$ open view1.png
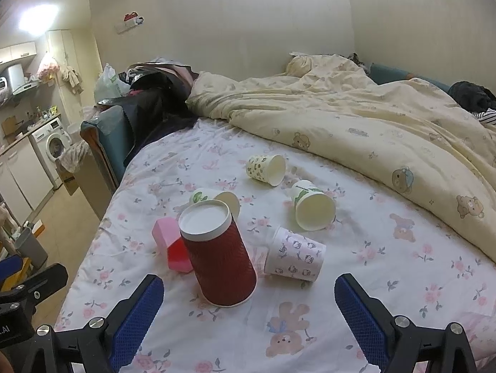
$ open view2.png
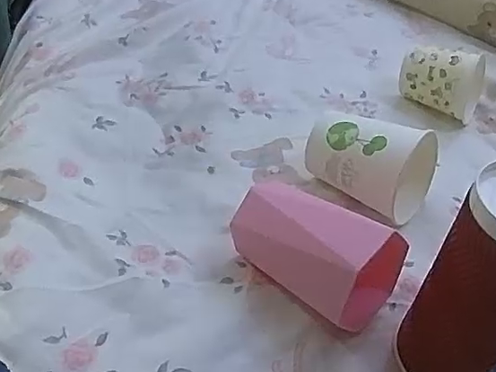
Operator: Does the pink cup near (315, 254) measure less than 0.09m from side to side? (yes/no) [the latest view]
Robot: Yes
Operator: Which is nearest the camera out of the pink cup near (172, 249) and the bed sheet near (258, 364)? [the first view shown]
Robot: The bed sheet is nearer.
